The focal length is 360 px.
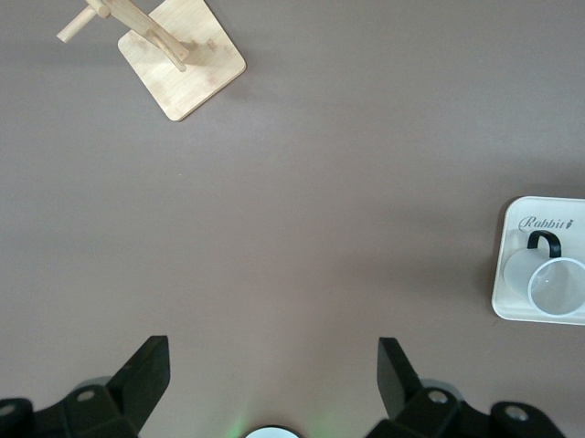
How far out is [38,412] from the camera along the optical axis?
10.6cm

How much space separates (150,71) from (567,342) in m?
0.88

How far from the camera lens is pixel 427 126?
1.930ft

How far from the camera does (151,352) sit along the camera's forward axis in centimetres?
13.4

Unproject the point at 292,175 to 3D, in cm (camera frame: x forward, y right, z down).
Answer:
(61.5, -0.4, -8.2)

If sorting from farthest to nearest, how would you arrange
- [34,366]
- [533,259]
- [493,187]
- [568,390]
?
1. [34,366]
2. [568,390]
3. [493,187]
4. [533,259]

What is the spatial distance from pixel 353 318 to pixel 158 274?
14.62 inches

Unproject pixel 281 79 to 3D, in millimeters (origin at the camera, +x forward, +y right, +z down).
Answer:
(589, -24, -239)

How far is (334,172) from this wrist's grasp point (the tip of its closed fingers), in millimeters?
477

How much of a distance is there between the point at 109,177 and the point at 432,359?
0.68 meters

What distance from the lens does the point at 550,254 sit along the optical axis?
1.768 ft

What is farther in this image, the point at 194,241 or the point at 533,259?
the point at 194,241

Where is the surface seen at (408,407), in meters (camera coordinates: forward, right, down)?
(0.101, 0.033, 0.053)

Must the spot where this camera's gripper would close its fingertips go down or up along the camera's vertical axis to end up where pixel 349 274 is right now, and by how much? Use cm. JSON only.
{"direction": "down", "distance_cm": 3.0}

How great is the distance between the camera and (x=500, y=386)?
0.66 metres

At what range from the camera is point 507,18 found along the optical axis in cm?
55.1

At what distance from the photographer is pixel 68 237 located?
2.167 ft

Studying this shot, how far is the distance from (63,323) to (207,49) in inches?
23.12

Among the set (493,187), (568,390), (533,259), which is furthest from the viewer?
(568,390)

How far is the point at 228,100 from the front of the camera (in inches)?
23.64

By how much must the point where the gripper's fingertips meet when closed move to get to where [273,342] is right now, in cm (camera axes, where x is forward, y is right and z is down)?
(50.6, -3.1, 16.5)

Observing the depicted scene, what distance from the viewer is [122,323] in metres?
0.68

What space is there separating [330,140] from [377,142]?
0.08 m

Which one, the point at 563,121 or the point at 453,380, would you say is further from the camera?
the point at 453,380

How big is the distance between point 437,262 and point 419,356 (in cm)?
18.3

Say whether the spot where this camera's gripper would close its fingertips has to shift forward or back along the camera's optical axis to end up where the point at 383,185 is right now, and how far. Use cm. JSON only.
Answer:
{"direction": "forward", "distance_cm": 44.4}
